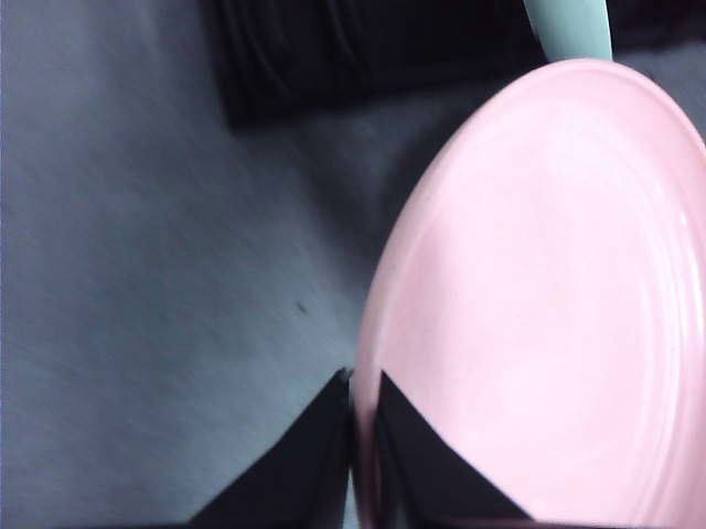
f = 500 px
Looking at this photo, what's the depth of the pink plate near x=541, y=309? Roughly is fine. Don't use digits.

seven inches

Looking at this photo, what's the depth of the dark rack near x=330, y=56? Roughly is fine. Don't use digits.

twelve inches

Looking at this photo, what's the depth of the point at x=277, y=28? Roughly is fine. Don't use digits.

twelve inches

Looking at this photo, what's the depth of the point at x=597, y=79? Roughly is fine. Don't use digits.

seven inches

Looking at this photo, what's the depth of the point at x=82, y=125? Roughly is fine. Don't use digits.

twelve inches

